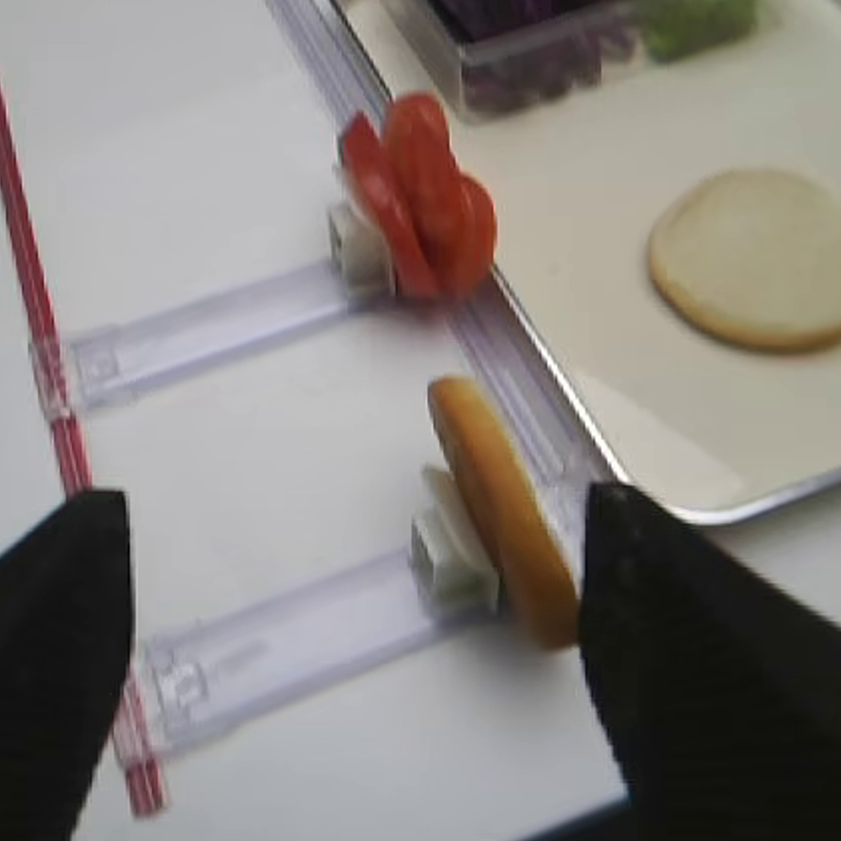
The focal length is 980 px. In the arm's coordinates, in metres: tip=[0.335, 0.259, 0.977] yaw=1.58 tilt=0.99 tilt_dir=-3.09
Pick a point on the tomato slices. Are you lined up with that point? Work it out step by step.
Tomato slices: at (418, 198)
Where the gripper would land if lowered vertically: (403, 837)
Error right in the picture ≈ 0.017 m
Error up in the picture ≈ 0.222 m
Picture right, in the arm's axes = (cos(yaw), sin(yaw)) = (cos(1.58), sin(1.58)) = (-0.009, 1.000)
Picture up, in the arm's axes = (-sin(yaw), cos(yaw)) = (-1.000, -0.009)
Move = error right × picture right + error up × picture up = 0.017 × (-0.009, 1.000) + 0.222 × (-1.000, -0.009) = (-0.222, 0.015) m
Goal = tip + move = (0.335, 0.259) + (-0.222, 0.015) = (0.113, 0.274) m
Length of the move = √((-0.222)² + 0.015²) = 0.223 m
Lined up (within 0.02 m)? 0.223 ≥ 0.02, so no
